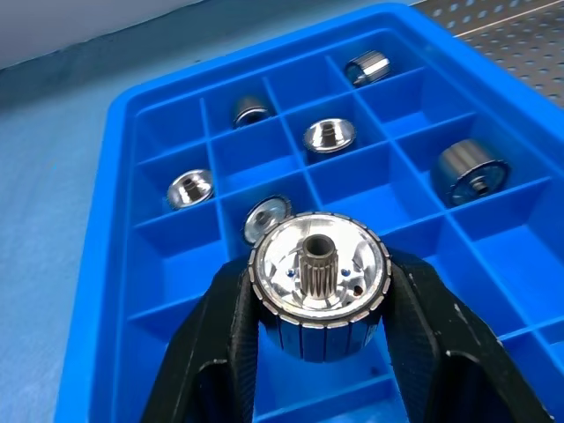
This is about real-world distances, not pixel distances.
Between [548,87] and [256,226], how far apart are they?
24.3 centimetres

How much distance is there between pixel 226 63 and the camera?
242mm

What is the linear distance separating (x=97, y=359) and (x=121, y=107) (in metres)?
0.173

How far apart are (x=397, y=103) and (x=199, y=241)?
159 mm

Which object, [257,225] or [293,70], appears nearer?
[257,225]

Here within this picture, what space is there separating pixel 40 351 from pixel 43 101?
1.070 feet

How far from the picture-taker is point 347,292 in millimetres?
86

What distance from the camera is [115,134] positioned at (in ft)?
0.709

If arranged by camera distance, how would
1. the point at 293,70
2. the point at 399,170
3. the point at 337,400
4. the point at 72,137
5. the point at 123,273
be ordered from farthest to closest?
the point at 72,137
the point at 293,70
the point at 399,170
the point at 123,273
the point at 337,400

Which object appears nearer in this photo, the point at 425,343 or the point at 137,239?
the point at 425,343

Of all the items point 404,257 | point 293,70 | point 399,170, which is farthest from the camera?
point 293,70

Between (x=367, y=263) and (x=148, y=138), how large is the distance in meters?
0.206

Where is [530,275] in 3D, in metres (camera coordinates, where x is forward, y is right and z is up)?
(0.164, 0.118, -0.030)

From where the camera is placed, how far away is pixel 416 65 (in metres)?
0.228

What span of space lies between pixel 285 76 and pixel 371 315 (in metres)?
0.206

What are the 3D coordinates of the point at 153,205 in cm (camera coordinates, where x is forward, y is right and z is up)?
(22.0, -8.2, 0.5)

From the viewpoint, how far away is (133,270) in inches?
6.66

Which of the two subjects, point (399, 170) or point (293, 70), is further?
point (293, 70)

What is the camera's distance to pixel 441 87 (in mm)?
209

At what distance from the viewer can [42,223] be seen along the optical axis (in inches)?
10.47

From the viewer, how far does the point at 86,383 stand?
0.390 ft

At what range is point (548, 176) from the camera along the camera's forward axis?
155mm

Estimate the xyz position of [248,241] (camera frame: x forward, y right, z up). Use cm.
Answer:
(19.3, -1.9, -1.5)
